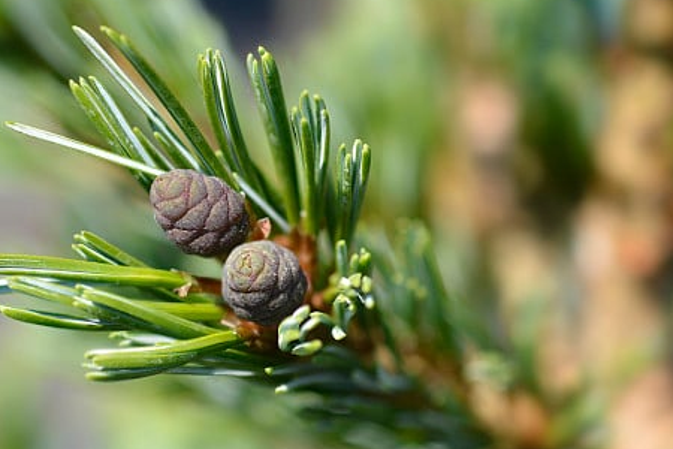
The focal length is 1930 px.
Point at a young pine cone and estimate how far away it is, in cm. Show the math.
Location: (199, 211)
Opposite edges: (153, 184), (243, 238)
Size in the image = √((243 − 153)² + (238 − 184)²) = 105 px
Physical size ≈ 1.1 cm
Distance = focal length × physical size ÷ size in the image = 1930 × 1.1 ÷ 105 = 20.2 cm
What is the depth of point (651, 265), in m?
0.283
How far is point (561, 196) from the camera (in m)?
0.302
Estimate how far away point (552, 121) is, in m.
0.291
